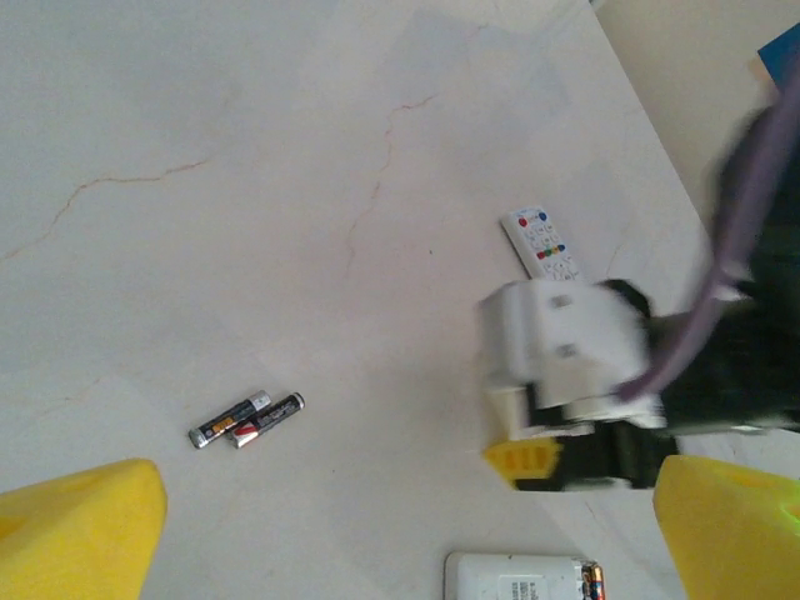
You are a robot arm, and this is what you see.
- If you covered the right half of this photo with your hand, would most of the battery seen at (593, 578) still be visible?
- No.
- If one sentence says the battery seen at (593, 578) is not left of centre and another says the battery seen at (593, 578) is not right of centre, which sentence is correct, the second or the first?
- The first.
